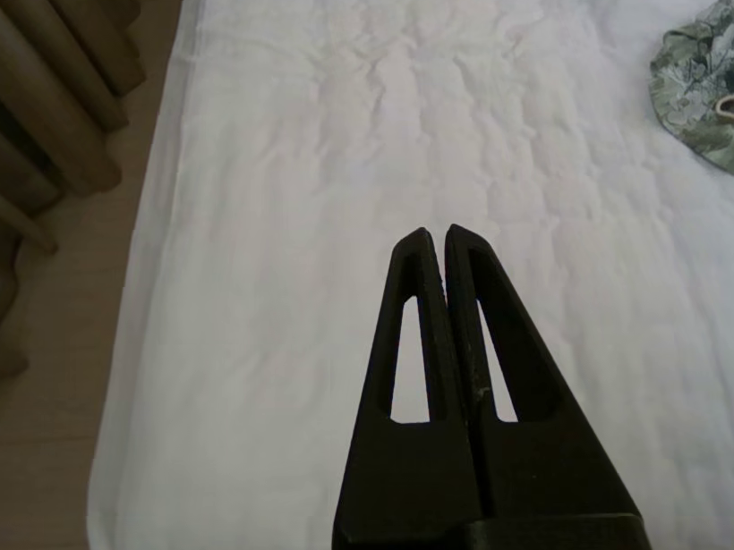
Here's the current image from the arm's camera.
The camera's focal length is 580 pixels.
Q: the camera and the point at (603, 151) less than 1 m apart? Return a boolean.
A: true
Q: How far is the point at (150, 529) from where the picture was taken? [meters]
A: about 0.55 m
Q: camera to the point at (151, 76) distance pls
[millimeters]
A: about 1849 mm
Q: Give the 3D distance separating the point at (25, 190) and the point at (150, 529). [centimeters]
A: about 124 cm
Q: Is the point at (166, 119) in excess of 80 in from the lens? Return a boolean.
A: false
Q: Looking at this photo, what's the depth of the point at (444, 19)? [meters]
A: about 0.80 m
